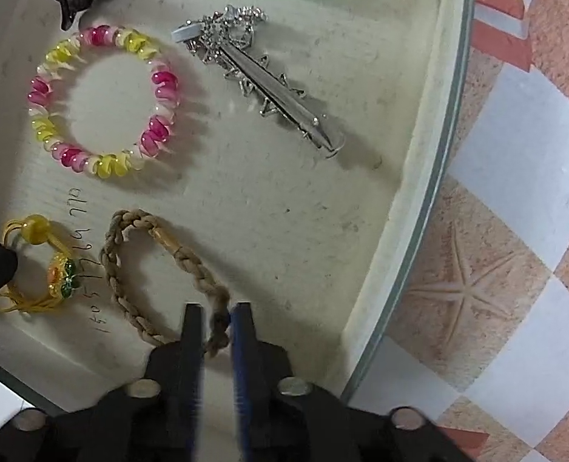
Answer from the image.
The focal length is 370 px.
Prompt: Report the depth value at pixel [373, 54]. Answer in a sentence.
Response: The estimated depth of pixel [373, 54] from the camera is 4.9 inches.

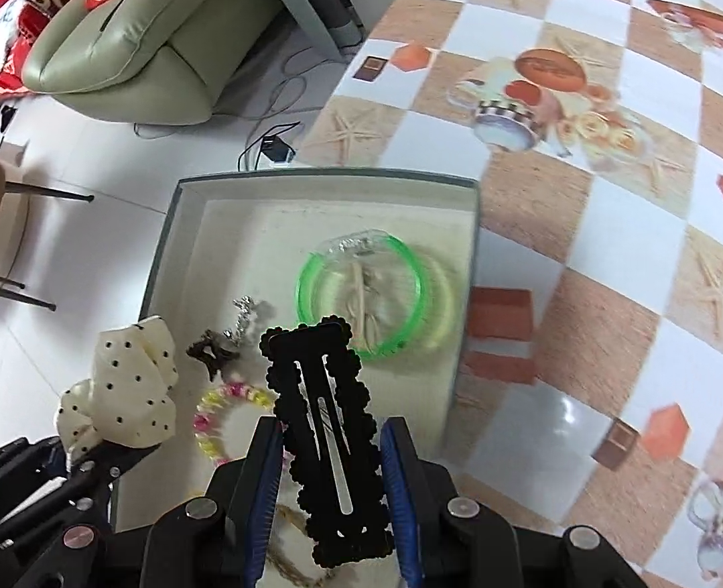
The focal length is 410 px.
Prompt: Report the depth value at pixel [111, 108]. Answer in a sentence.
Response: The estimated depth of pixel [111, 108] from the camera is 38.3 inches.

